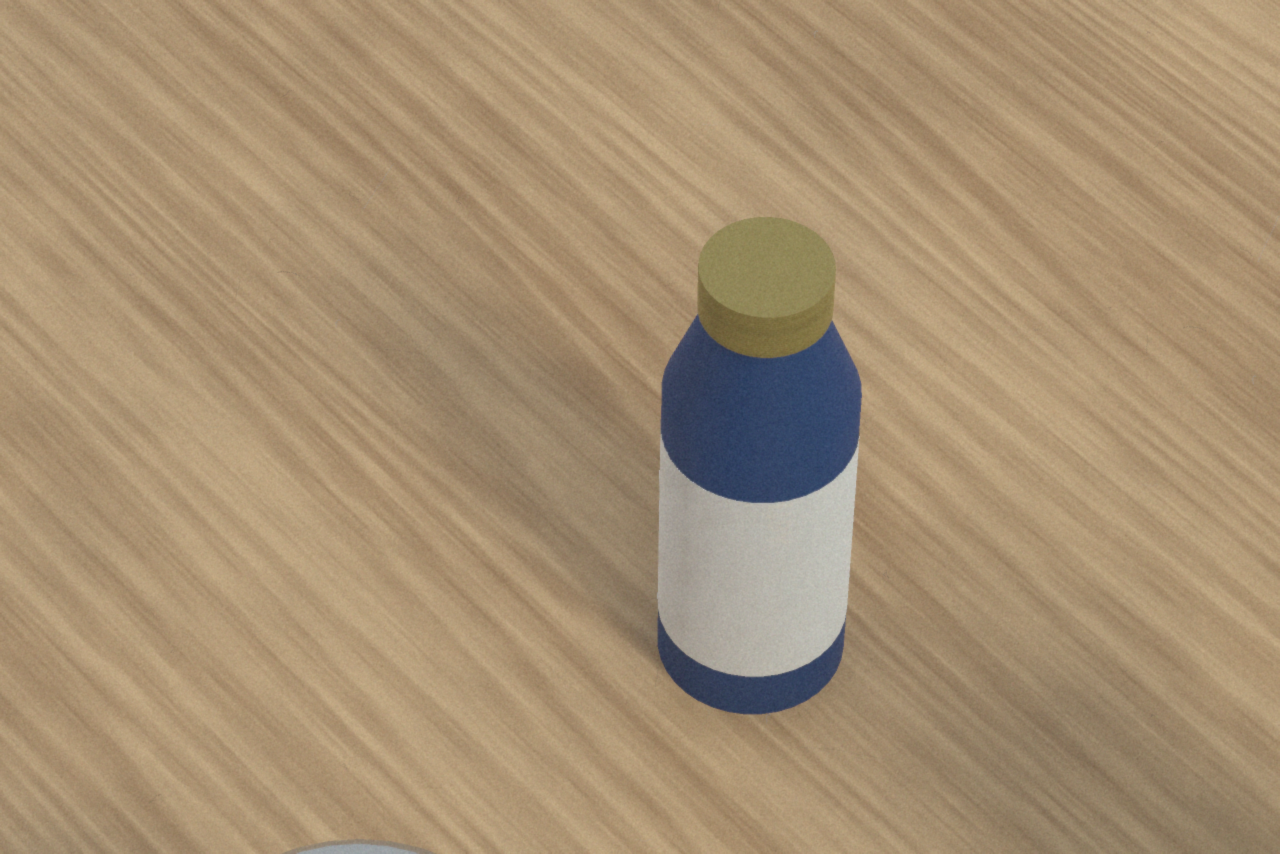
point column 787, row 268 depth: 90cm
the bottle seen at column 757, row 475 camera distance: 92cm
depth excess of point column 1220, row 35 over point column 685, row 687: 15cm
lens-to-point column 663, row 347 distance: 106cm
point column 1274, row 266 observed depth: 108cm
